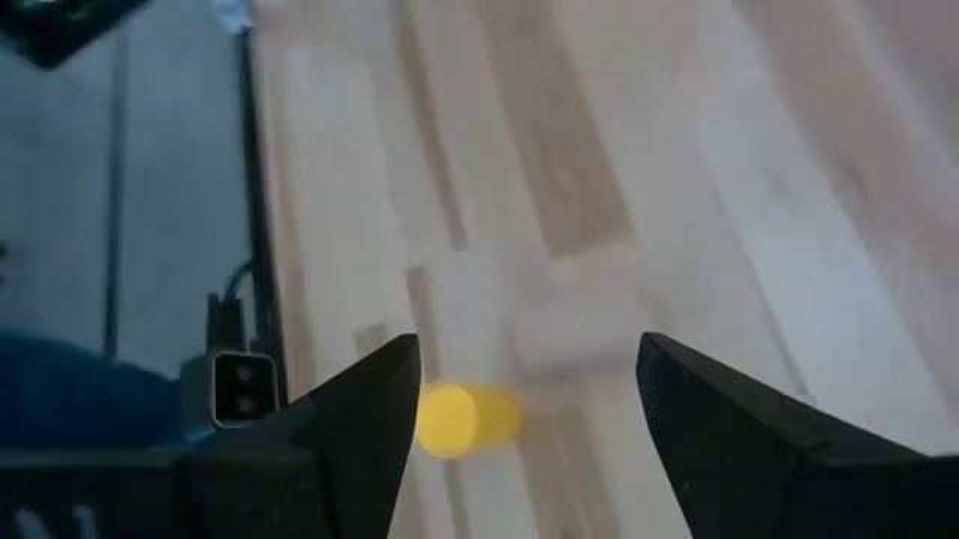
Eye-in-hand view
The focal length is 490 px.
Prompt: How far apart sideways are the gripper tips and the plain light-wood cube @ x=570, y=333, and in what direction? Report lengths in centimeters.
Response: 3.4 cm right

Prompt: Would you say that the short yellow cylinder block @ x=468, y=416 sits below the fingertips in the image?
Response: yes

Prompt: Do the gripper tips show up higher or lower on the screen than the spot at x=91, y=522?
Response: higher

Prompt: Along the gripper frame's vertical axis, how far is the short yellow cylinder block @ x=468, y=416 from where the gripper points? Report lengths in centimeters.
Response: 6.7 cm down

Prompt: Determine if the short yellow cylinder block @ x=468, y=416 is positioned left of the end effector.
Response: yes

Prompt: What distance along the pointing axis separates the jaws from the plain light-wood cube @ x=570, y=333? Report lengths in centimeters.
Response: 12.6 cm

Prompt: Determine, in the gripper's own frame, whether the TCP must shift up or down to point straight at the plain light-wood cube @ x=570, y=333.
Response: down

